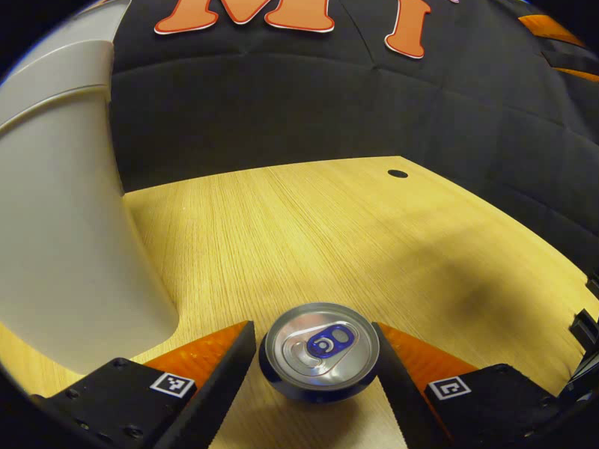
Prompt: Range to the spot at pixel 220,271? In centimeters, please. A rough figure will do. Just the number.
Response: 31

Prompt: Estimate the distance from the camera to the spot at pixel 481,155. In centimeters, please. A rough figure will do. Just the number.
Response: 65

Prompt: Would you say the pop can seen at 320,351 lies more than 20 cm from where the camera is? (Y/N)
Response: N

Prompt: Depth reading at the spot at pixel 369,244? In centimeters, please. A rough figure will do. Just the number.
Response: 35

